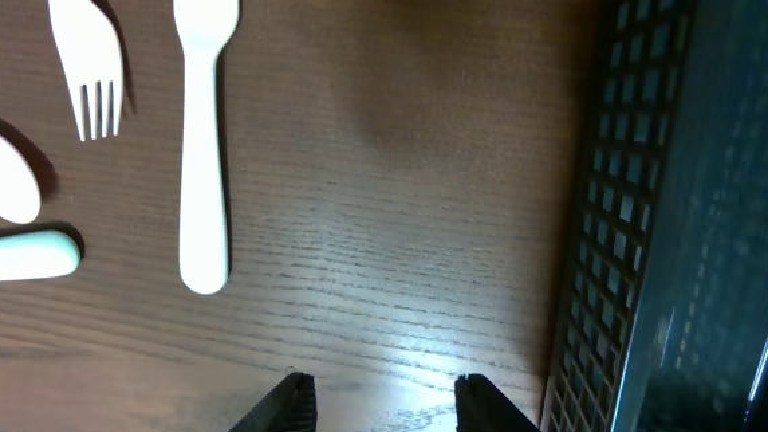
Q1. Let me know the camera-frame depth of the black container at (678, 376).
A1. 21 centimeters

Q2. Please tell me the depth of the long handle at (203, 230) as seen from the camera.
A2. 19 centimeters

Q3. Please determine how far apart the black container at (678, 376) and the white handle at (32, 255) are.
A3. 31 centimeters

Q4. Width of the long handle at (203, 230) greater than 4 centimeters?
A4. no

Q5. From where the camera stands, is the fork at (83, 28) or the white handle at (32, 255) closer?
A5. the fork

